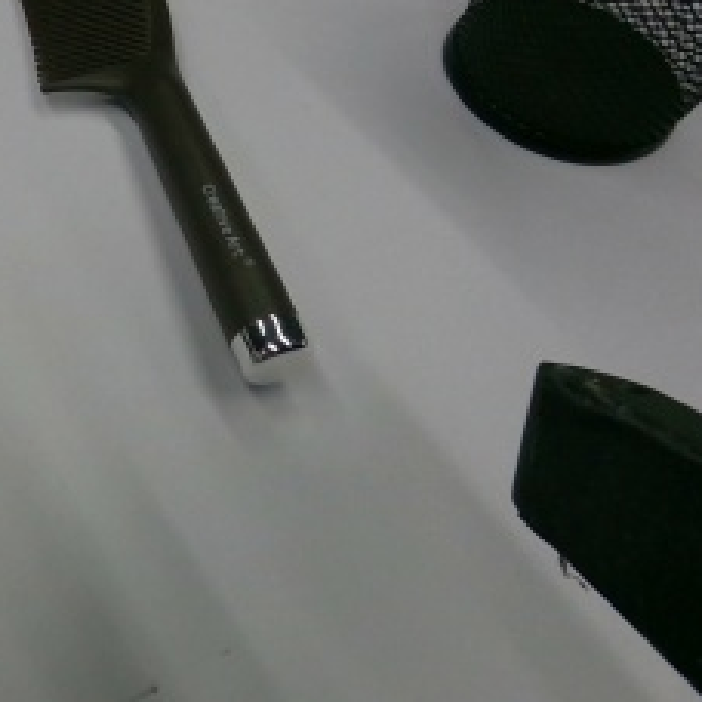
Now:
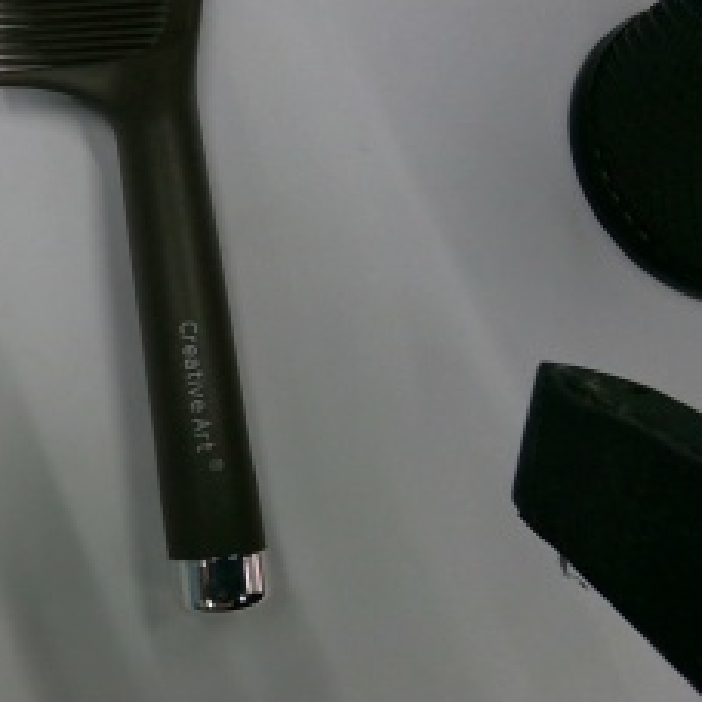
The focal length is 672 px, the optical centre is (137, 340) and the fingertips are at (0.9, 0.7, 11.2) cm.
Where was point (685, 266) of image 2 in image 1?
[574, 142]
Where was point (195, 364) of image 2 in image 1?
[219, 207]
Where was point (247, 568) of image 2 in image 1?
[285, 326]
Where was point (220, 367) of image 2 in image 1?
[237, 209]
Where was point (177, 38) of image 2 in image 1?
[161, 45]
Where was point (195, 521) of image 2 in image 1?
[238, 303]
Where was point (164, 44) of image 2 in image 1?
[154, 50]
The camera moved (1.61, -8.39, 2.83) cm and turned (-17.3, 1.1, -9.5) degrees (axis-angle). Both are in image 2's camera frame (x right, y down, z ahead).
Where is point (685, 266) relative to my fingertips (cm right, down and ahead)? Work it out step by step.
Match in image 1: (574, 142)
Lens distortion: small
With the camera's turn undone = (574, 142) rotated by (17.3, -1.1, 9.5) degrees = (659, -13)
Parallax in y = -13 − 266 = -279 px
Pixels from centre = -13 − 340 = -353 px
Depth = (focal length × move down − pixels from centre × move ahead) ÷ parallax = (672 × (-8.39) − (-353) × 2.83) ÷ (-279) = (-5638.08 − (-998.99)) ÷ (-279) = -4639.09 ÷ (-279) = 16.6 cm
Right of the camera ≈ 13.7 cm
Down from the camera ≈ -1.9 cm
Offset = (right, down, depth) − fingertips = (13.7, -1.9, 16.6) − (0.9, 0.7, 11.2) = (12.8, -2.6, 5.4) cm
Between the fingers? no
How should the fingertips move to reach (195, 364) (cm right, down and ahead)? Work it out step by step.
Match in image 1: (219, 207)
Lens distortion: small
With the camera's turn undone = (219, 207) rotated by (17.3, -1.1, 9.5) degrees = (256, -6)
Parallax in y = -6 − 364 = -370 px
Pixels from centre = -6 − 340 = -346 px
Depth = (focal length × move down − pixels from centre × move ahead) ÷ parallax = (672 × (-8.39) − (-346) × 2.83) ÷ (-370) = (-5638.08 − (-979.18)) ÷ (-370) = -4658.9 ÷ (-370) = 12.6 cm
Right of the camera = (x − centre x) × depth ÷ focal length = (195 − 137) × 12.6 ÷ 672 = 1.1 cm
Down from the camera = (y − centre y) × depth ÷ focal length = (364 − 340) × 12.6 ÷ 672 = 0.4 cm
Offset = (right, down, depth) − fingertips = (1.1, 0.4, 12.6) − (0.9, 0.7, 11.2) = (0.2, -0.3, 1.4) cm
Between the fingers? maybe
